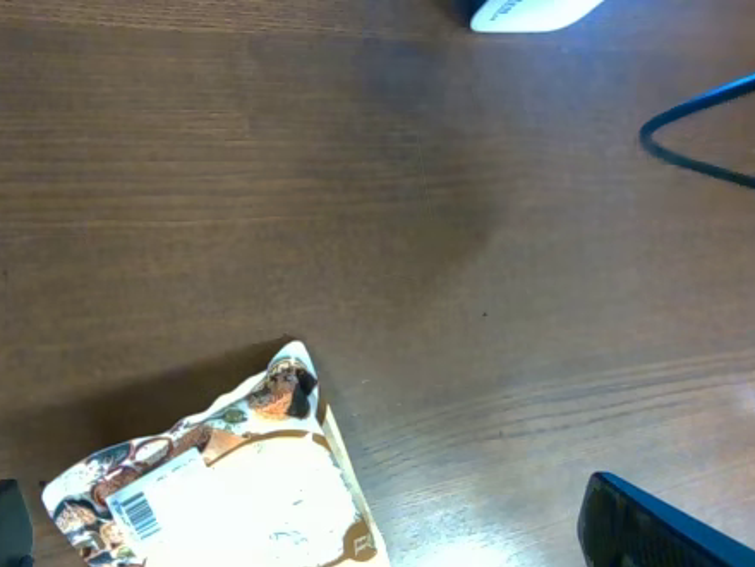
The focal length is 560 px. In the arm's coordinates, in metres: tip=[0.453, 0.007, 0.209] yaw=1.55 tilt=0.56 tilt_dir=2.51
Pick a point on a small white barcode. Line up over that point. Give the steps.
Small white barcode: at (138, 507)
Spot straight below the gripper: (168, 367)
Error right in the picture ~ -0.018 m
Error up in the picture ~ -0.064 m
Picture right, in the arm's axes = (cos(yaw), sin(yaw)) = (cos(1.55), sin(1.55)) = (0.021, 1.000)
Picture up, in the arm's axes = (-sin(yaw), cos(yaw)) = (-1.000, 0.021)
Move = error right * picture right + error up * picture up = -0.018 * (0.021, 1.000) + (-0.064) * (-1.000, 0.021) = (0.064, -0.019) m
Goal = tip + move = (0.453, 0.007) + (0.064, -0.019) = (0.517, -0.012) m
Distance to move = sqrt(0.064**2 + (-0.019)**2) = 0.067 m
Lined up already (within 0.02 m)? 0.067 >= 0.02, so no
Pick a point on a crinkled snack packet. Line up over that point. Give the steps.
Crinkled snack packet: at (213, 516)
Spot straight below the gripper: (168, 367)
Error right in the picture ~ 0.021 m
Error up in the picture ~ -0.076 m
Picture right, in the arm's axes = (cos(yaw), sin(yaw)) = (cos(1.55), sin(1.55)) = (0.021, 1.000)
Picture up, in the arm's axes = (-sin(yaw), cos(yaw)) = (-1.000, 0.021)
Move = error right * picture right + error up * picture up = 0.021 * (0.021, 1.000) + (-0.076) * (-1.000, 0.021) = (0.076, 0.019) m
Goal = tip + move = (0.453, 0.007) + (0.076, 0.019) = (0.529, 0.026) m
Distance to move = sqrt(0.076**2 + 0.019**2) = 0.078 m
Lined up already (within 0.02 m)? 0.078 >= 0.02, so no
